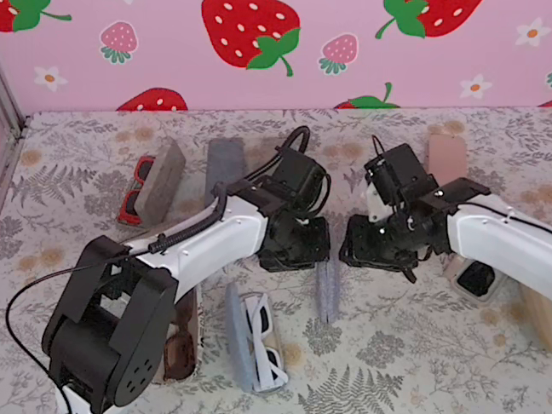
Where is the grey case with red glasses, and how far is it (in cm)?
(157, 183), 104.4 cm
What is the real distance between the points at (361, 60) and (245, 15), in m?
0.236
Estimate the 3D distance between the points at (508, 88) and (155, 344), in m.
0.938
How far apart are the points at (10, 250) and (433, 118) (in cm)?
82.4
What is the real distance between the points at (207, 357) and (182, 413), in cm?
8.6
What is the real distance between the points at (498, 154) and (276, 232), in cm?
63.2
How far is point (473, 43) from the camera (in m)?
1.146
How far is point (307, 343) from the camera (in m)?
0.940
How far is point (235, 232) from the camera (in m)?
0.658
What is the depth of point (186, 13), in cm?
109.5
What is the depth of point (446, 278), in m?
1.004
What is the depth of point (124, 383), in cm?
53.1
